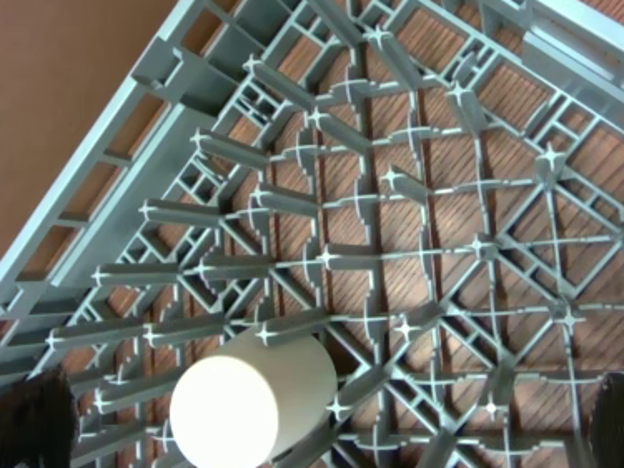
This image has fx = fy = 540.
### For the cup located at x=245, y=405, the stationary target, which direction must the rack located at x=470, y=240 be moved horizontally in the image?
left

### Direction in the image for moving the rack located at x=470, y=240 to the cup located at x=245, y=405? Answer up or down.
down

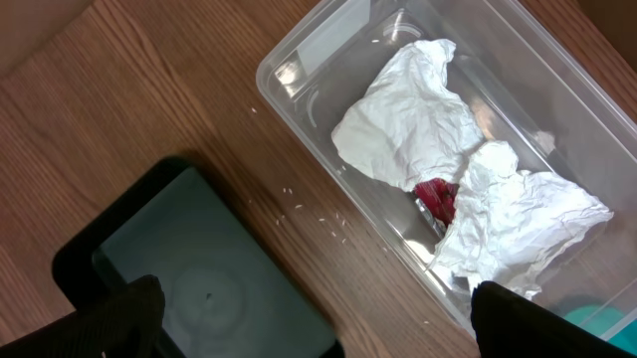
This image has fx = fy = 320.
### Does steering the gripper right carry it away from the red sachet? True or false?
false

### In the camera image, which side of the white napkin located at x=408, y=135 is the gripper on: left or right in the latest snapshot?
left

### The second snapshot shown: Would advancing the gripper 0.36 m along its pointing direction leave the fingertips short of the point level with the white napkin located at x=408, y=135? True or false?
false

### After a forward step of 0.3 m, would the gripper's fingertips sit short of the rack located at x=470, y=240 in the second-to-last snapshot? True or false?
false

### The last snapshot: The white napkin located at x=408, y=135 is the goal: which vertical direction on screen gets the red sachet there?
up

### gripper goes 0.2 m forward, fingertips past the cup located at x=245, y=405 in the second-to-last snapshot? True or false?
true

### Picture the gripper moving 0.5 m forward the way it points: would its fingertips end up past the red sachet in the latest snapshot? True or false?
true

